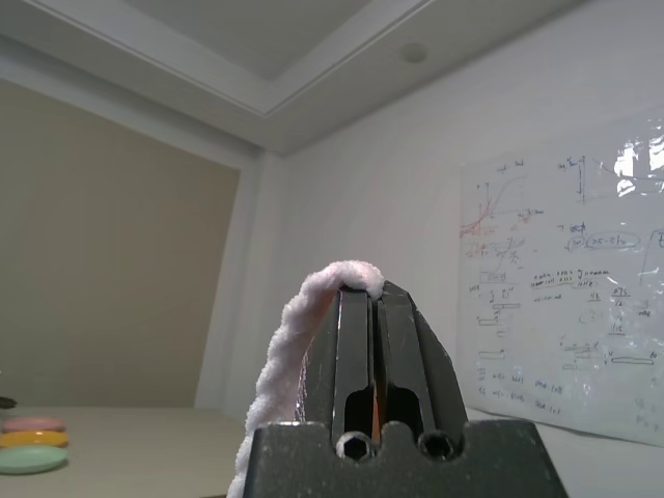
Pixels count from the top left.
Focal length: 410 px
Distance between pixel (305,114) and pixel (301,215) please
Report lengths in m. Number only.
0.520
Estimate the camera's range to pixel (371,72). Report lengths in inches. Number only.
67.7
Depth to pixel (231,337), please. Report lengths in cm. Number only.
222.6
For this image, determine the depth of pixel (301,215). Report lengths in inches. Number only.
86.9
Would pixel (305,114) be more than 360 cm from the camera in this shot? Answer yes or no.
No
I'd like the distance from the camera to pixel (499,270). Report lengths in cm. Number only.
130.5
